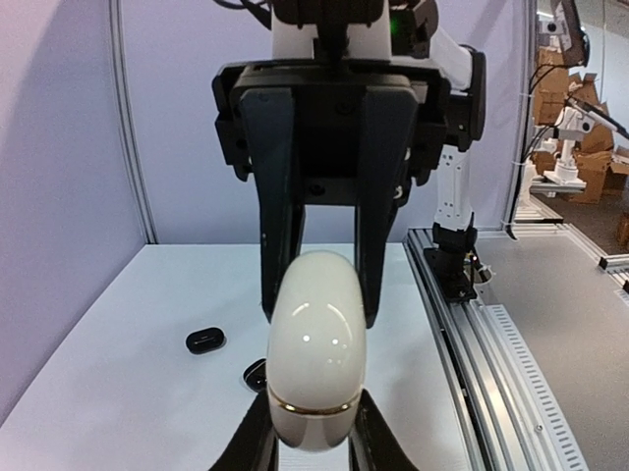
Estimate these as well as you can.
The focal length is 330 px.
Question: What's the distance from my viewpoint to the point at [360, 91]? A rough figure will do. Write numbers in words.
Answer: twelve centimetres

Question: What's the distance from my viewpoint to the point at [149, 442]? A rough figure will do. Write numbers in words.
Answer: thirty-five centimetres

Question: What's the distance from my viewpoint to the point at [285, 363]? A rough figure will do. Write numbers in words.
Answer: seven centimetres

